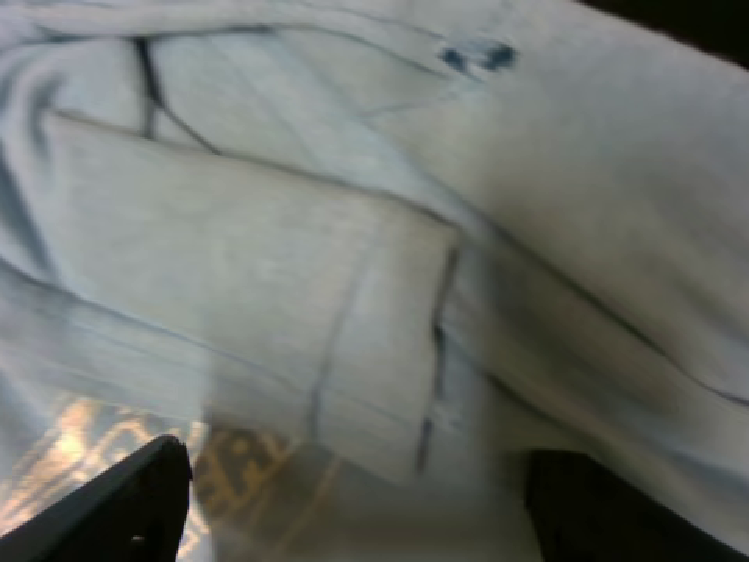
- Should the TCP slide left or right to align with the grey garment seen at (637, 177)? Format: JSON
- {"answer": "right"}
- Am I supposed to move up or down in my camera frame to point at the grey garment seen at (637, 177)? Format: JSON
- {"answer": "up"}
